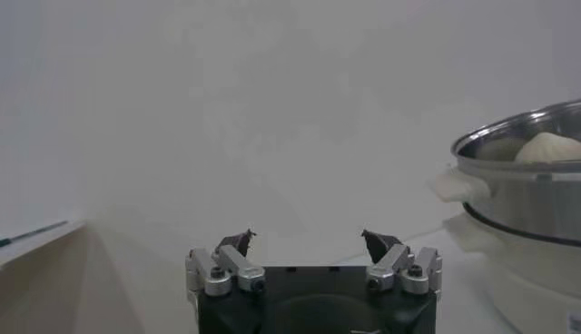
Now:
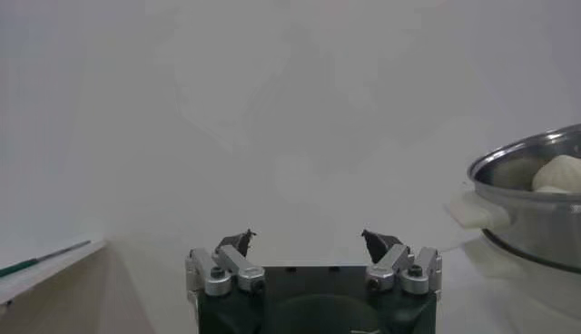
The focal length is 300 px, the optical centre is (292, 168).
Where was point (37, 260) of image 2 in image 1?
[10, 240]
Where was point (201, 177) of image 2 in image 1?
[182, 156]
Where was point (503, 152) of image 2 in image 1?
[487, 130]
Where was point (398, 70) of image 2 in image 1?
[385, 48]
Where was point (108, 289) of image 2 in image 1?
[87, 271]
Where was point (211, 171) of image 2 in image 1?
[193, 149]
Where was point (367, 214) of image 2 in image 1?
[352, 195]
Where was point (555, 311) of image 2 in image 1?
[530, 283]
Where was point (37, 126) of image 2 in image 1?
[7, 99]
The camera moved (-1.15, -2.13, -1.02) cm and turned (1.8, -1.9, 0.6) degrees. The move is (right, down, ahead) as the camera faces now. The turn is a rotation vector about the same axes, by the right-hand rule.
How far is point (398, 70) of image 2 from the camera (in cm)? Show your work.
In image 1: (385, 48)
Lens distortion: small
Without the rotation = (385, 48) rotated by (-1.8, 1.9, -0.6) degrees = (394, 57)
Parallax in y = 57 - 70 = -13 px
Pixels from centre = 57 - 168 = -111 px
Depth = (focal length · move down - pixels from centre · move ahead) / parallax = (300 · (-2.13) - (-111) · (-1.02)) / (-13) = (-639 - 113.22) / (-13) = -752.22 / (-13) = 57.9 cm
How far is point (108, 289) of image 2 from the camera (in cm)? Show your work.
In image 1: (87, 271)
Lens distortion: small
Without the rotation = (87, 271) rotated by (-1.8, 1.9, -0.6) degrees = (100, 281)
Parallax in x = 100 - 108 = -8 px, too small to triangulate
Estimated depth ≈ 64.6 cm
